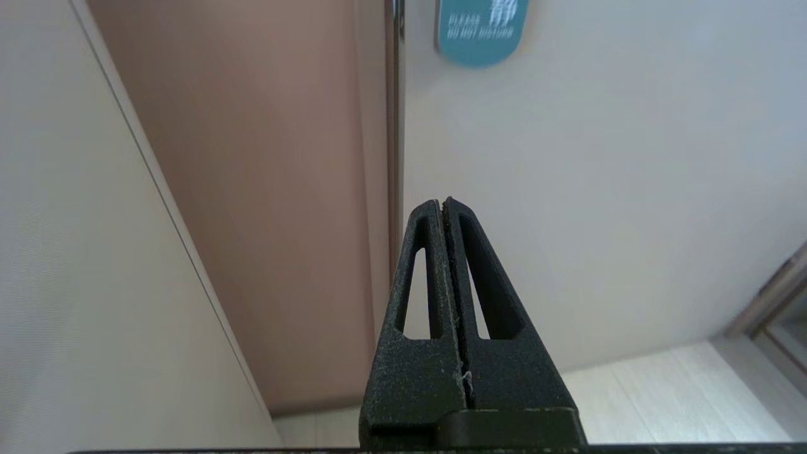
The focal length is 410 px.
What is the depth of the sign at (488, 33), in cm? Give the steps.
Real span ≈ 8.7 cm
Opposite edges: (437, 33), (522, 33)
Span in the image = 522 - 437 = 85 px
Depth = focal length * real span / span in the image = 410 * 8.7 / 85 = 42.0 cm
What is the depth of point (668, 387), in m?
1.021
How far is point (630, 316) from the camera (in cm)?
94.0
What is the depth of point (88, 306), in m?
0.297
